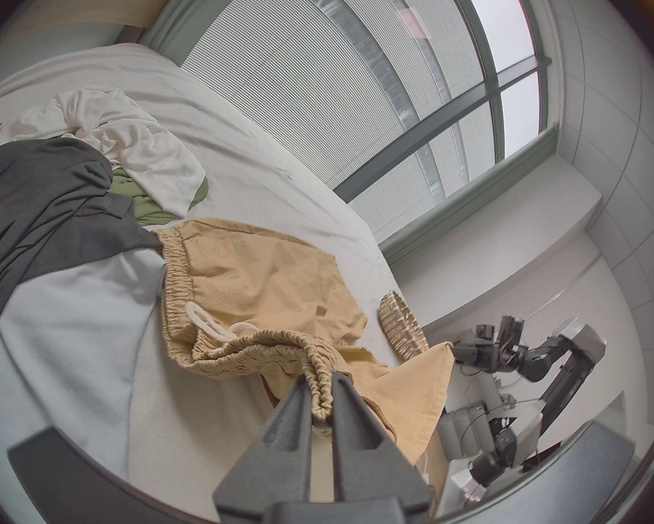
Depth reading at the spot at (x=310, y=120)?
Its depth is about 105.6 centimeters.
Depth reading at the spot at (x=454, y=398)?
Its depth is about 186.3 centimeters.
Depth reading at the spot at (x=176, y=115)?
Its depth is about 32.9 centimeters.
